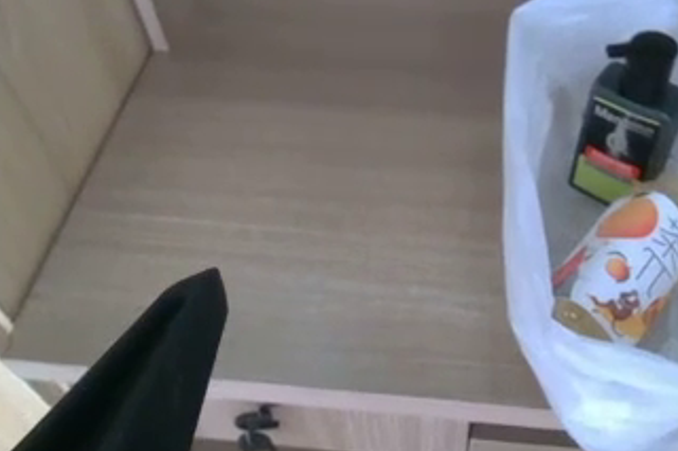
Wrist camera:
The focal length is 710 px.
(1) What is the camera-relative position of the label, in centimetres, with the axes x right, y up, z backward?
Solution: [13.2, 11.7, -47.2]
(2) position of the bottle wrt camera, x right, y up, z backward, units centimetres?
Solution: [14.0, 13.5, -44.5]
